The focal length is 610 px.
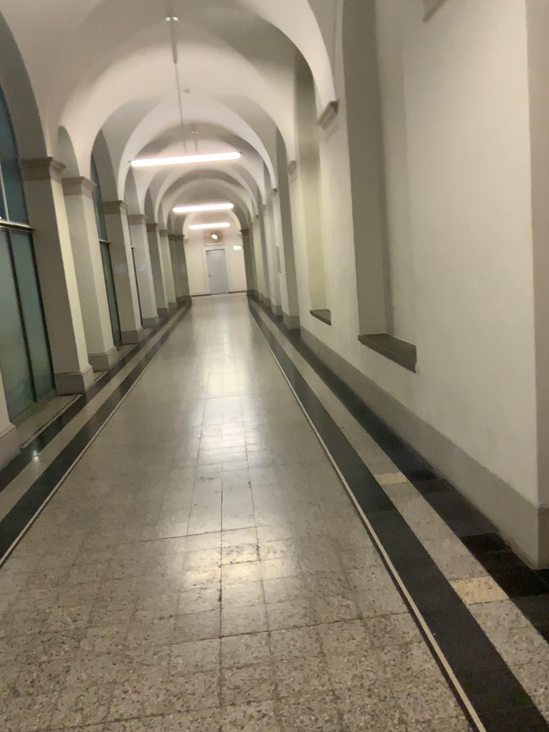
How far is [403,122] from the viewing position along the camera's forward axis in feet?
13.6

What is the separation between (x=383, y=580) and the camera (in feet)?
9.22

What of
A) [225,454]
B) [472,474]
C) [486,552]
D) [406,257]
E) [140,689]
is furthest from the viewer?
[225,454]

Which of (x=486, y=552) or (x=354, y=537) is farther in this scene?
(x=354, y=537)

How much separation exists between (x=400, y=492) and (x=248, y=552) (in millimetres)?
1105

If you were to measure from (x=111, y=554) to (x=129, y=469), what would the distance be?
1.41 meters

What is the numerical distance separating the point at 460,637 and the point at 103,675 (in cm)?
139

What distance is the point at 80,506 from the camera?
13.3ft

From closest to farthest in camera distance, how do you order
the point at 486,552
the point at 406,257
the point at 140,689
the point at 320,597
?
the point at 140,689, the point at 320,597, the point at 486,552, the point at 406,257

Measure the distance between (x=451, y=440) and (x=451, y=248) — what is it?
1.20m

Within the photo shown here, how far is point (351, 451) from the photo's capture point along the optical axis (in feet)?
15.4

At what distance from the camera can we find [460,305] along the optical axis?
3418 millimetres

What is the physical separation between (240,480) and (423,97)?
2.76 meters

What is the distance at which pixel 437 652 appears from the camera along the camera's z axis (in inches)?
90.1

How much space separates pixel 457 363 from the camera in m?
3.55

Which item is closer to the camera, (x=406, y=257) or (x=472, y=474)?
(x=472, y=474)

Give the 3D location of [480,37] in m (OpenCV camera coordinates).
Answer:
(0.96, -1.49, 2.82)

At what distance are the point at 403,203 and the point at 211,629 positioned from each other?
3086mm

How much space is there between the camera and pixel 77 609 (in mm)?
2812

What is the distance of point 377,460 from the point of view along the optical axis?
443 cm

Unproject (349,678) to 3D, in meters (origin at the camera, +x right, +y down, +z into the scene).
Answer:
(0.27, 1.16, 2.20)

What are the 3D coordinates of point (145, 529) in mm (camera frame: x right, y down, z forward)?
(-760, 1020, 3615)

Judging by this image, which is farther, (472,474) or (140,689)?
(472,474)
